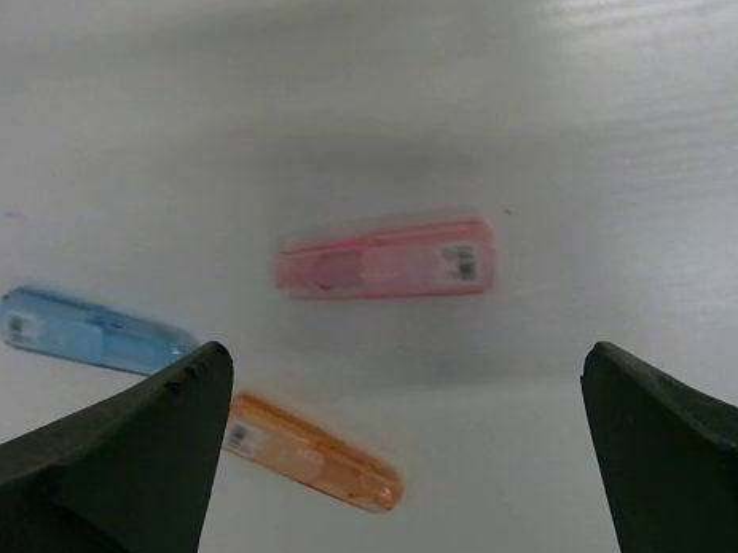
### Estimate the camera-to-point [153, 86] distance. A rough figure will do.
23 cm

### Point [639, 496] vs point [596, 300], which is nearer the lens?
Point [639, 496]

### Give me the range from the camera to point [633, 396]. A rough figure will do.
11 cm

